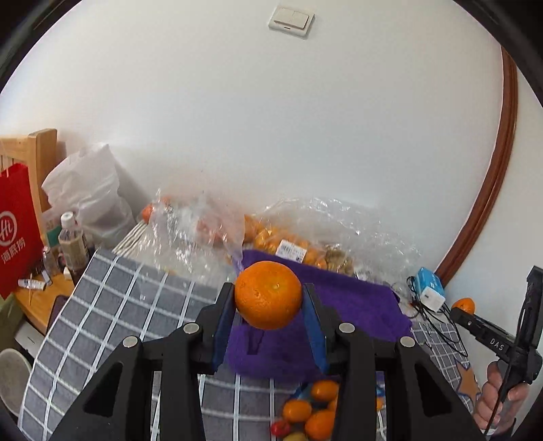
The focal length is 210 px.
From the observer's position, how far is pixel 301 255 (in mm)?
424

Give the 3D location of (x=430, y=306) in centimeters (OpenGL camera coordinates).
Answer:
(47.8, -20.8, -45.2)

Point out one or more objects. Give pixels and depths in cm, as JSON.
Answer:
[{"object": "checked sheet", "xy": [118, 298], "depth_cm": 22.0}, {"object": "purple cloth", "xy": [356, 302], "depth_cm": 38.6}]

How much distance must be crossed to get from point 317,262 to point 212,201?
0.812 ft

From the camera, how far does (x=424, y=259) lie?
58.1 cm

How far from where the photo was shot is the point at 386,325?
0.345 meters

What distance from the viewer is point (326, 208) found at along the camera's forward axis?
0.420 meters

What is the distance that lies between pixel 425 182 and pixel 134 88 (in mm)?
812

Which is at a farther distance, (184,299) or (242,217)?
(242,217)

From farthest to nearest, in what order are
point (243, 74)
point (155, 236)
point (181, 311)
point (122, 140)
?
point (122, 140) → point (243, 74) → point (155, 236) → point (181, 311)

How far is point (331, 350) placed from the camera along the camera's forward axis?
0.223 ft

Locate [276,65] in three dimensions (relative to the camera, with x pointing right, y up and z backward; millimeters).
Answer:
(17, 363, -338)

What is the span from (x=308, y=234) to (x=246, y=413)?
37.3cm

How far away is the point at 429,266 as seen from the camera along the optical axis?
23.45 inches

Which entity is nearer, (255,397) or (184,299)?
(255,397)

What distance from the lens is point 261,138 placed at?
0.424 meters

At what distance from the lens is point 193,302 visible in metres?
0.269

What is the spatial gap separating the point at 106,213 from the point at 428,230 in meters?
0.894
